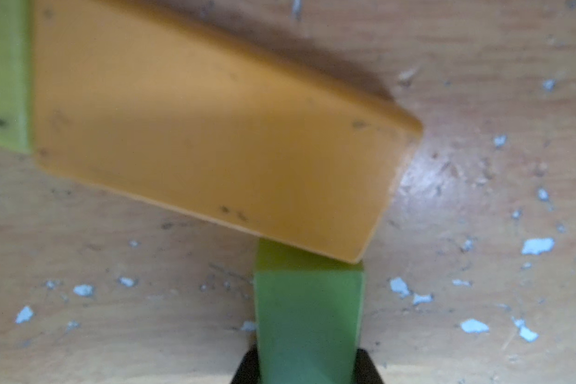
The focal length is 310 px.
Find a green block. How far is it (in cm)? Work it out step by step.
Location: (309, 297)
Edges: (258, 351), (356, 351)
Apparent span = 356 - 258 = 98 px
Actual span ≈ 2.4 cm
Distance from the camera = focal length × actual span / apparent span = 310 × 2.4 / 98 = 7.6 cm
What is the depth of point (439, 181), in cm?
7.2
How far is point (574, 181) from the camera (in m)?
0.073
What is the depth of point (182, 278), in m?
0.080
